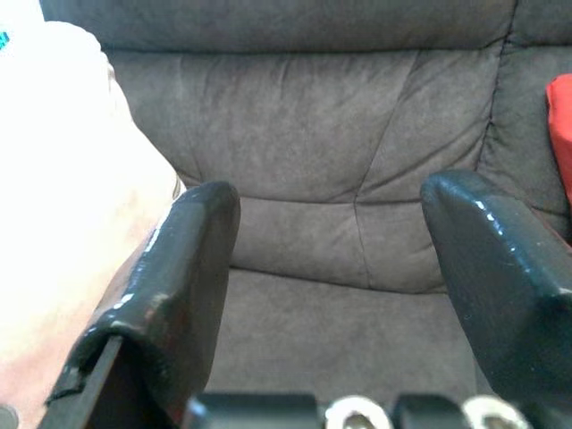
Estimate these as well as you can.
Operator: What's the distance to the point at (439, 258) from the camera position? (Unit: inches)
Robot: 4 in
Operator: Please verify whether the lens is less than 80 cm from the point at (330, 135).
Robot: yes
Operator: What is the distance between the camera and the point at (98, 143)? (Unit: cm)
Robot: 35 cm
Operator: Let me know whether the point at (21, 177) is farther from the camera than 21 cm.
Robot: yes
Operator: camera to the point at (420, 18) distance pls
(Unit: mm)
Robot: 411 mm
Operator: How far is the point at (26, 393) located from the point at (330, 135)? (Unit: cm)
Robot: 40 cm
